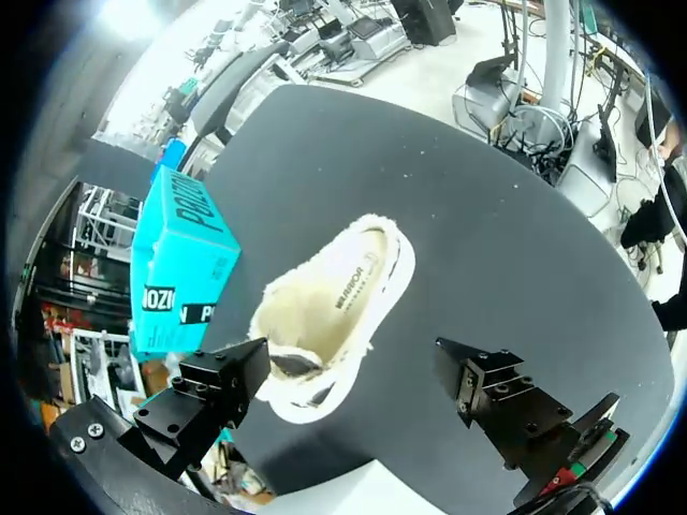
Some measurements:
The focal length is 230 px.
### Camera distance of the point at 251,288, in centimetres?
35.0 centimetres

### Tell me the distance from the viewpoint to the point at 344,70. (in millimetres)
1403 millimetres

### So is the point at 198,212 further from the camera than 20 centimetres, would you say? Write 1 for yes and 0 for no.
1

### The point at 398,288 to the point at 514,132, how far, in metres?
0.934 metres

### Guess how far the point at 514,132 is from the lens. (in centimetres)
63.0 centimetres

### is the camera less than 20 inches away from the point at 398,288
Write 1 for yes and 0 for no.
1

